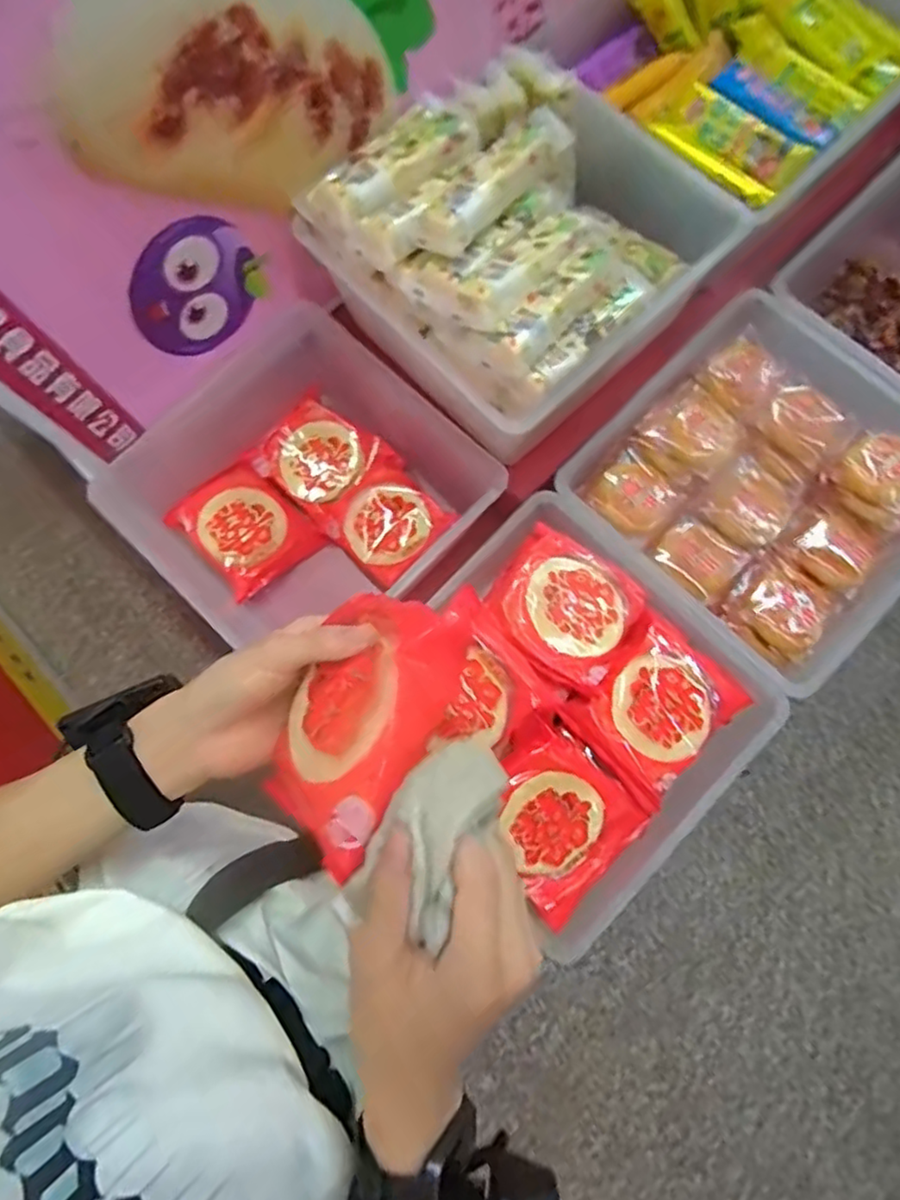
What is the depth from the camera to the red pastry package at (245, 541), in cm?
73.0
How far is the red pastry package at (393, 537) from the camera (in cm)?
72.5
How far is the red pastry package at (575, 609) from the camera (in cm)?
57.3
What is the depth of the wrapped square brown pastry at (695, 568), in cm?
62.5
